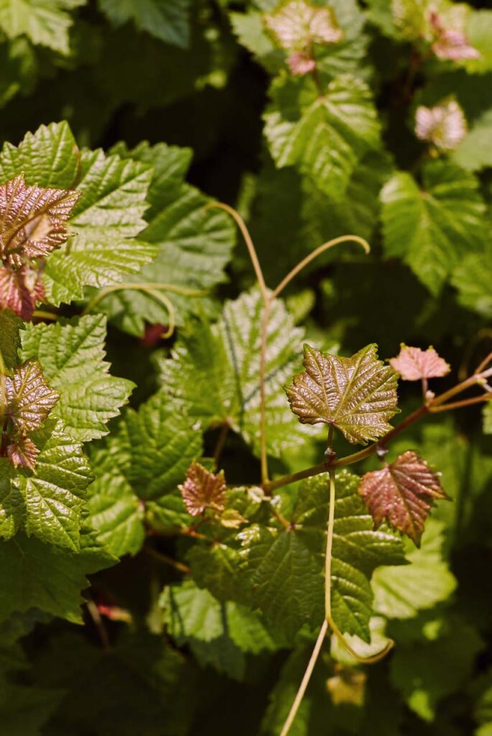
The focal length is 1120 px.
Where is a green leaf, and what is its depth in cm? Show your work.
Location: (174, 245)
Edges: (162, 323), (187, 149)
Span in pixels = sqrt((187 - 162)^2 + (323 - 149)^2) = 176 px
Real span: about 9.0 cm
Distance = focal length * real span / span in pixels = 1120 * 9.0 / 176 = 57.3 cm
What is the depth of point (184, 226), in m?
0.581
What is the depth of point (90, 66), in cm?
68.7
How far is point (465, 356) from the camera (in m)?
0.708
